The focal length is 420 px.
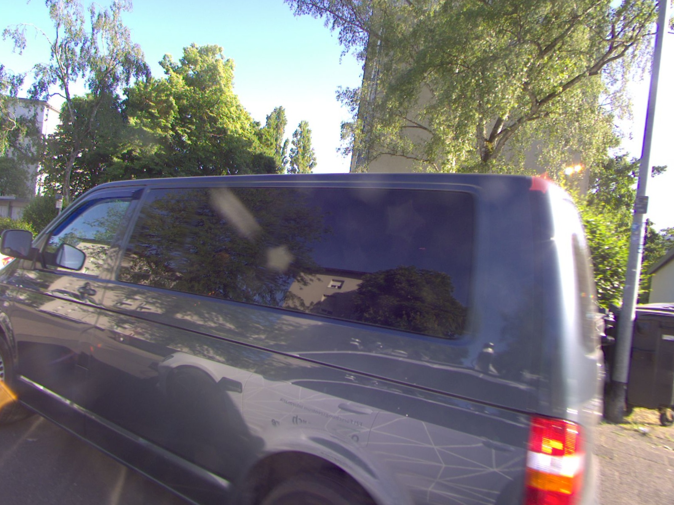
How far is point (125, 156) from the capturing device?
124ft

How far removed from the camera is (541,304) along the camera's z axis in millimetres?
1274

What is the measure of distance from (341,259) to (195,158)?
3660cm

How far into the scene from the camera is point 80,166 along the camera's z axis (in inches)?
1524

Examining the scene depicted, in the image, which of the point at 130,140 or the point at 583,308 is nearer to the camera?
the point at 583,308

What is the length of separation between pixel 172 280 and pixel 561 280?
182 cm

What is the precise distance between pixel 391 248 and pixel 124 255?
1.69 metres

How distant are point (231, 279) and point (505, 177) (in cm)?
193

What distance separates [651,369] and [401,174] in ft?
16.3

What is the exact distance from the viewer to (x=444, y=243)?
1.62 meters

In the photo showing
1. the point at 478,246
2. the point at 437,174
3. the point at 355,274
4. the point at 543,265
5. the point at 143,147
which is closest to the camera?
the point at 543,265

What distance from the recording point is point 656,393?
4.93 metres

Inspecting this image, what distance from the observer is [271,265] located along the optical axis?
184cm

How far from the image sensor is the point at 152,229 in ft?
8.37

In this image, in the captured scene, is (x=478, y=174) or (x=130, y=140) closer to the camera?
(x=478, y=174)

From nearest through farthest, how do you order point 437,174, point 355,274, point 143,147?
1. point 437,174
2. point 355,274
3. point 143,147

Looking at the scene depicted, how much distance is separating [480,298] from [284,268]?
0.88 m

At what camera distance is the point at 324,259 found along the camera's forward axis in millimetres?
1863

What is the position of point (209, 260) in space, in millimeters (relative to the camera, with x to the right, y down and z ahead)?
(-798, 49, 2572)

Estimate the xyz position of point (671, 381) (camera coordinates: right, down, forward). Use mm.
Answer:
(3862, 1437, 4853)

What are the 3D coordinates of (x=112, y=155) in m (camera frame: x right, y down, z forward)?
(-20.85, -8.65, 38.36)

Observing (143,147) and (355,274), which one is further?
(143,147)

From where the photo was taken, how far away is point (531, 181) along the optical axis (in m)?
1.60
